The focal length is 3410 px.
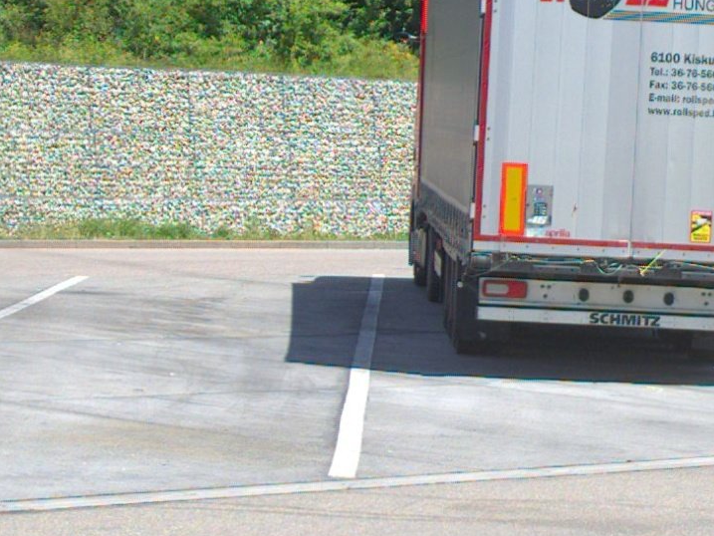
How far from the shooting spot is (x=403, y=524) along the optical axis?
53.6 ft

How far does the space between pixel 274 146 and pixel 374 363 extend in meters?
26.3

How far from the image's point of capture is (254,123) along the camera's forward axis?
53759 millimetres

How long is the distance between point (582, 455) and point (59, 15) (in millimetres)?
34952

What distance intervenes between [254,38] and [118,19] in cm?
328

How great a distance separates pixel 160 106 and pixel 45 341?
2430 cm

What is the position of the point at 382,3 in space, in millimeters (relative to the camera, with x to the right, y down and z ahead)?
(465, -4699, 61007)

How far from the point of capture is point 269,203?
5366 cm

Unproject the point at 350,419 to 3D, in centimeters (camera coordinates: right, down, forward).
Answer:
(-5, 101, 2286)

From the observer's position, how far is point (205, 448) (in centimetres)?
2022

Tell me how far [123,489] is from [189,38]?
38.1 meters

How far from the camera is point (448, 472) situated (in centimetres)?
1967

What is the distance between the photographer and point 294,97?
5439cm

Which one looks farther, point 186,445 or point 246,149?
point 246,149

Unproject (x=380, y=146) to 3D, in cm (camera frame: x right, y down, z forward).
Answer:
(39, -195, 5547)

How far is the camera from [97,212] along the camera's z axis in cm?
5128

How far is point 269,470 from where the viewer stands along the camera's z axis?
1911cm

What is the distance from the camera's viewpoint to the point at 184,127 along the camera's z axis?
173 feet

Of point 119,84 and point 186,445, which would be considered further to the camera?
point 119,84

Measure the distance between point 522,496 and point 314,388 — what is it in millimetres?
7292
